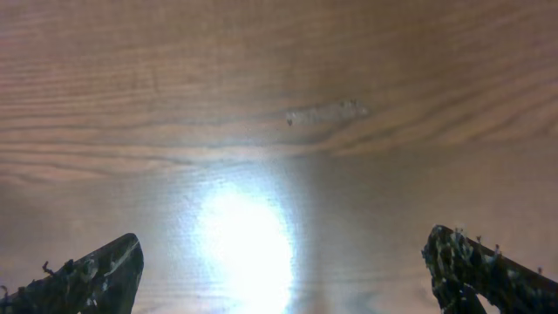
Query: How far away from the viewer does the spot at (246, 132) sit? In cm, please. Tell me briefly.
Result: Seen from the camera, the spot at (246, 132) lies at a depth of 29.6 cm.
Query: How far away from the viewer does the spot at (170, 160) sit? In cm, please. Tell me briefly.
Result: Seen from the camera, the spot at (170, 160) lies at a depth of 30.8 cm.
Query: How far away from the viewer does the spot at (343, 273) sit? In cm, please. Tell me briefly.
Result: Seen from the camera, the spot at (343, 273) lies at a depth of 33.9 cm.
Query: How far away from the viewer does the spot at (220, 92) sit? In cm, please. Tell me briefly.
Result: Seen from the camera, the spot at (220, 92) lies at a depth of 28.5 cm.
